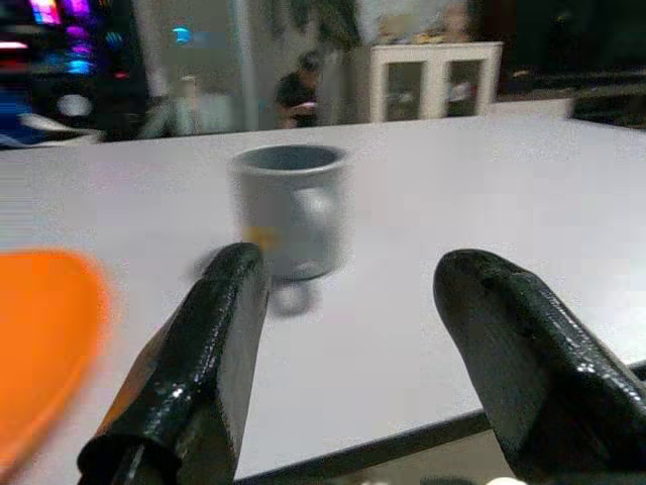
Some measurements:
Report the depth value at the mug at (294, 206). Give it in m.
About 0.267m
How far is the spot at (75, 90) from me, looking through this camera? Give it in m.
About 0.983m
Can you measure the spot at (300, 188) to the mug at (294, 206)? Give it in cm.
About 1.3cm
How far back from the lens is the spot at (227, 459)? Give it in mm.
About 66mm
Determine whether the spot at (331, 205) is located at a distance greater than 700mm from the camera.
No
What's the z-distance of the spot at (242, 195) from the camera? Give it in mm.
About 276mm
